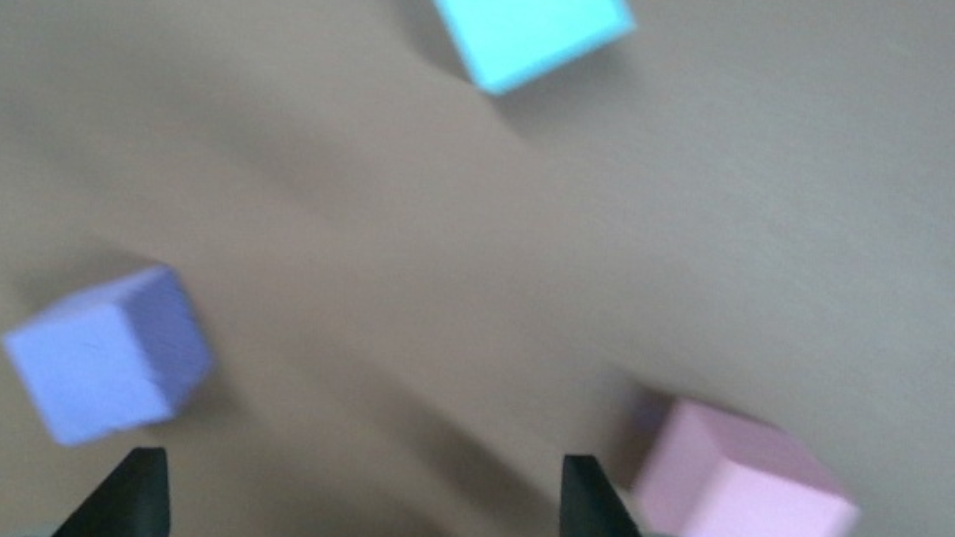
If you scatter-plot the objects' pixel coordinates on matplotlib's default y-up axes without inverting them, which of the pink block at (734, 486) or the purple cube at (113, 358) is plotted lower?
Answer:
the purple cube
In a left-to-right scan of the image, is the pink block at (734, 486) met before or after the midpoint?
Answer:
after
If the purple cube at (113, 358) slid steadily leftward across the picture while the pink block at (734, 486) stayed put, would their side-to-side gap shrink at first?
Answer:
no
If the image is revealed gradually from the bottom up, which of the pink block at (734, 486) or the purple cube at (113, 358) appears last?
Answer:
the purple cube
